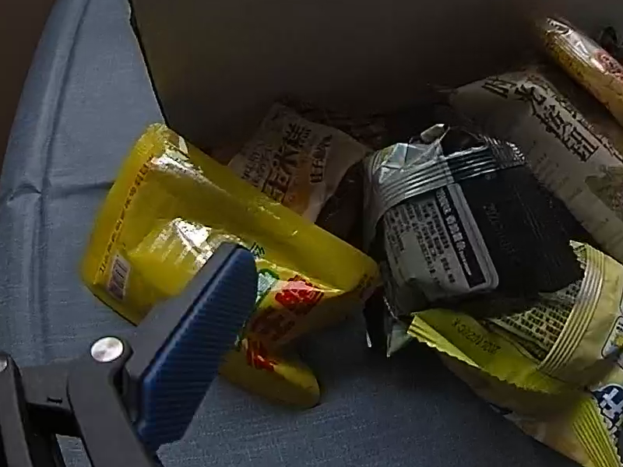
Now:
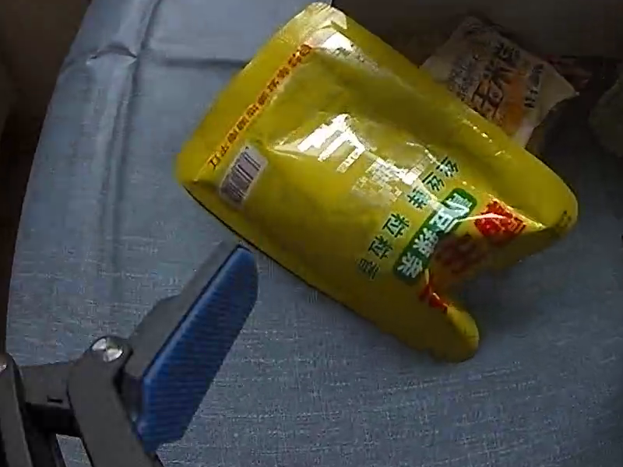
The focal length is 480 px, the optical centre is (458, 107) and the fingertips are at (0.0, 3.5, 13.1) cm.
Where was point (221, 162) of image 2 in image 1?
[106, 268]
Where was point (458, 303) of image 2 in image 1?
[292, 361]
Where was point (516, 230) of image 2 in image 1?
[315, 298]
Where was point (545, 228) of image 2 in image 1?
[345, 292]
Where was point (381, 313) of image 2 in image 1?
[233, 374]
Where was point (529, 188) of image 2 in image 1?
[323, 259]
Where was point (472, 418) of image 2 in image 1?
[321, 457]
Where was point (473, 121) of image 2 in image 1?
[268, 207]
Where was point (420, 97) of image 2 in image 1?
[225, 194]
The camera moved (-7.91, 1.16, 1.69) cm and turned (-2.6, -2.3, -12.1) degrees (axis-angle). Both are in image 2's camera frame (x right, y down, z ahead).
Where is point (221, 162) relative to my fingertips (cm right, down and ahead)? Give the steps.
Same point in image 1: (106, 268)
Lens distortion: too large to triangulate
Depth ≈ 15.1 cm
Right of the camera ≈ -8.2 cm
Down from the camera ≈ 1.9 cm
Offset = (right, down, depth) − fingertips = (-8.2, 1.9, 15.1) − (0.0, 3.5, 13.1) = (-8.2, -1.6, 2.0) cm
Between the fingers? no
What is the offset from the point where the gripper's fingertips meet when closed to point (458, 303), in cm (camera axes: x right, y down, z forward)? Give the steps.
Same point in image 1: (292, 361)
Lens distortion: too large to triangulate
Depth ≈ 15.2 cm
Right of the camera ≈ 0.0 cm
Down from the camera ≈ 6.6 cm
Offset = (right, down, depth) − fingertips = (0.0, 6.6, 15.2) − (0.0, 3.5, 13.1) = (0.0, 3.1, 2.1) cm
Between the fingers? no
